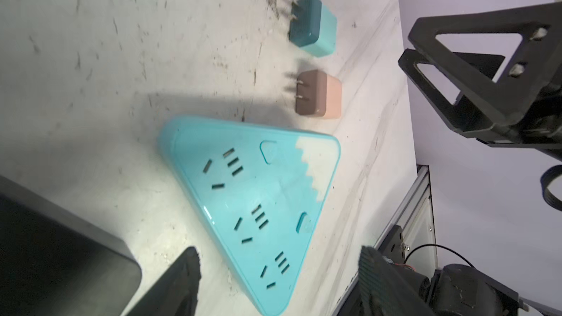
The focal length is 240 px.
The end effector points straight at the teal plug at (314, 21) after shifting 3 centimetres right and 7 centimetres up.
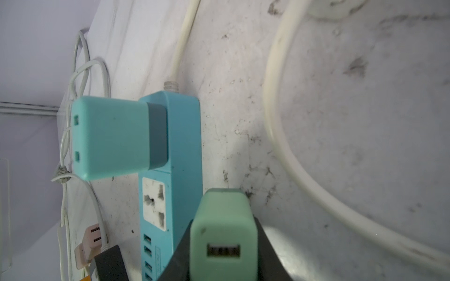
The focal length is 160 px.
The end effector points straight at the teal plug at (119, 129) after shifting 6 centimetres left and 5 centimetres up.
